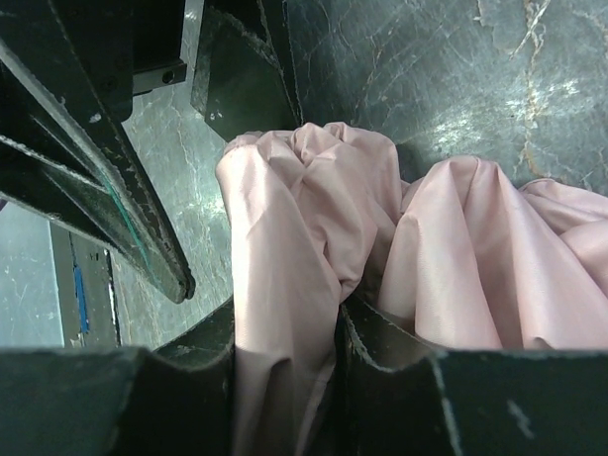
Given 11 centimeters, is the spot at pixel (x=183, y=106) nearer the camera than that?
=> no
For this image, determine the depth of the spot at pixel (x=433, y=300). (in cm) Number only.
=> 7.9
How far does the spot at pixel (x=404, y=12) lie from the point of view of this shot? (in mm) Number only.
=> 126
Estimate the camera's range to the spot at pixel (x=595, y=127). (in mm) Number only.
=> 95
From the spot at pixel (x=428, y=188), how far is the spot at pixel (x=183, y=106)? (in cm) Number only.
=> 16.7
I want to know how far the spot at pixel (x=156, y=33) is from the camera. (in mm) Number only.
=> 155
